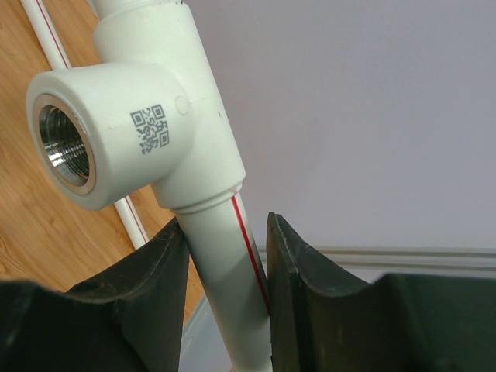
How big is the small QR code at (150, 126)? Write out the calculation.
Real size ≈ 1.1 cm
Endpoints: (145, 108), (157, 147)
Size in pixels = √((157 - 145)² + (147 - 108)²) = 41 px
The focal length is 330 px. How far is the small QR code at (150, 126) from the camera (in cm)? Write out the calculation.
Depth = focal length · real size / size in pixels = 330 · 1.1 / 41 = 8.9 cm
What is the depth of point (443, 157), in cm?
45.3
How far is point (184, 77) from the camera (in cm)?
10.1
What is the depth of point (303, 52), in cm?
45.3
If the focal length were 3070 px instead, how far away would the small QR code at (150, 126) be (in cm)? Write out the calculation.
Depth = focal length · real size / size in pixels = 3070 · 1.1 / 41 = 82.4 cm
